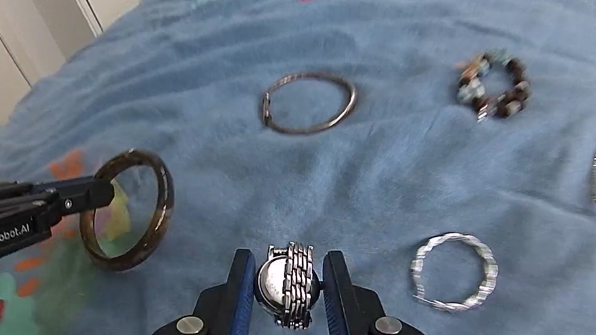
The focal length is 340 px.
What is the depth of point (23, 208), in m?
0.118
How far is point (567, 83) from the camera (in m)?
0.190
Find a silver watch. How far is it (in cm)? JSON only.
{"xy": [288, 285], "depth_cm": 10.6}
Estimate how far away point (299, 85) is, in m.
0.257
